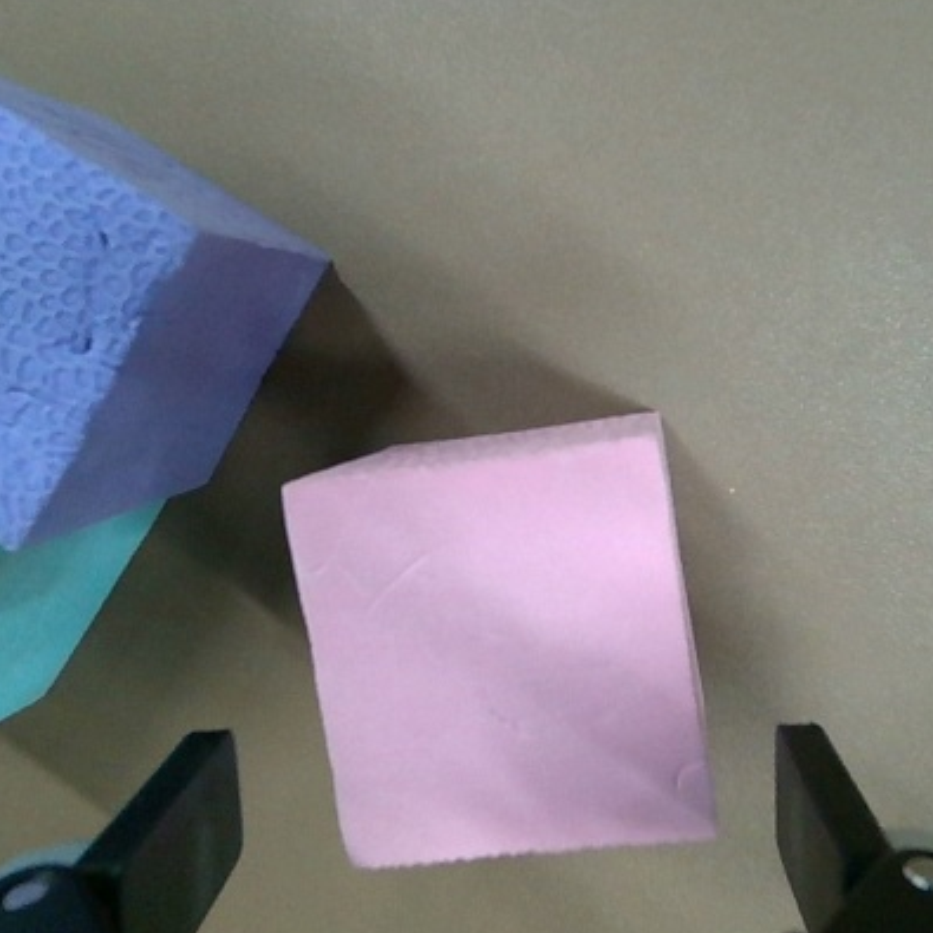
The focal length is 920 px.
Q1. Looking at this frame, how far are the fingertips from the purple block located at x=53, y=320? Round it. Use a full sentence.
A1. Distance from the claw tips to the purple block located at x=53, y=320 is estimated at 4 in.

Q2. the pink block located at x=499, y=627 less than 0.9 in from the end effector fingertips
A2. no

